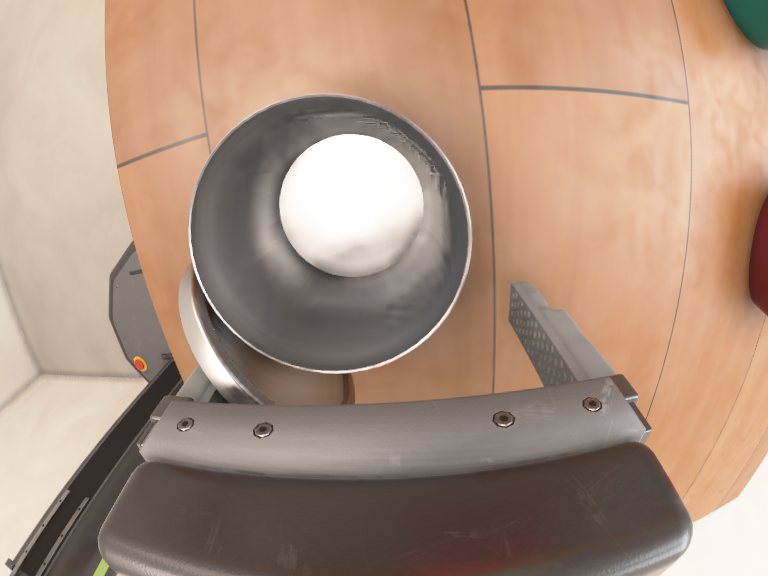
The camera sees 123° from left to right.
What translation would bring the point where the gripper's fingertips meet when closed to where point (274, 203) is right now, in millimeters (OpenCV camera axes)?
(-57, -52, 1)

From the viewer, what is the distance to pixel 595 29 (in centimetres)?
13.2

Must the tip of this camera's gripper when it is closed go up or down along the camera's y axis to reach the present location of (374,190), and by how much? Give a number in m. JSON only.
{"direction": "up", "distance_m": 0.058}

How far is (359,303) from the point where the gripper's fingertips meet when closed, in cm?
1.6

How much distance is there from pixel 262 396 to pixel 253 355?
0.02m

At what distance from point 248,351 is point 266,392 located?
16 millimetres

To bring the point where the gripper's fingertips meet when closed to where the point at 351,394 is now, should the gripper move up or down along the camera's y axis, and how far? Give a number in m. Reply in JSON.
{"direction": "down", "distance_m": 0.038}

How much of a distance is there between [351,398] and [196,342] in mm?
78

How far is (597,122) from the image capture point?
0.497 ft

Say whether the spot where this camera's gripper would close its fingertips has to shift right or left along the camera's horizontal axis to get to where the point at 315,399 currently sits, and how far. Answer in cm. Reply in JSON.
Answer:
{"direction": "left", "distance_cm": 3.0}

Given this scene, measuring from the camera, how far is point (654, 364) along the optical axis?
20.5 cm

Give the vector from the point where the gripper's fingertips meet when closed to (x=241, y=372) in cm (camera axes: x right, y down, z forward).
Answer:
(-4.8, 1.6, -5.9)

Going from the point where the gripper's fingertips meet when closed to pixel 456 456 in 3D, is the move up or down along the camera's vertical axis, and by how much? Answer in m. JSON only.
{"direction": "down", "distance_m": 0.020}

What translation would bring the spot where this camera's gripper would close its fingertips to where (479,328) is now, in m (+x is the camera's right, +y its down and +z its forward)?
(0.051, 0.012, 0.033)

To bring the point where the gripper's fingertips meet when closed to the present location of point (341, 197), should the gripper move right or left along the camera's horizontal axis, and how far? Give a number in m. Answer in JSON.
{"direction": "left", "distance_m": 0.024}

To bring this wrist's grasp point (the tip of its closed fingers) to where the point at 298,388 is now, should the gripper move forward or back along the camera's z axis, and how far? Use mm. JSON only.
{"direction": "back", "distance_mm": 34}

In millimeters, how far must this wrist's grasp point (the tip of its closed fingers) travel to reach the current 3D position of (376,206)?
51

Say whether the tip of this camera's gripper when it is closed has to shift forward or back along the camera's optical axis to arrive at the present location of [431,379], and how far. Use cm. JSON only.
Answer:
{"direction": "forward", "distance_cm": 4.6}

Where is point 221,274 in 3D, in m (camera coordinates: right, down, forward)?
(-0.058, -0.005, 0.118)

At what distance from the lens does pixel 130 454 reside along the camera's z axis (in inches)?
18.51
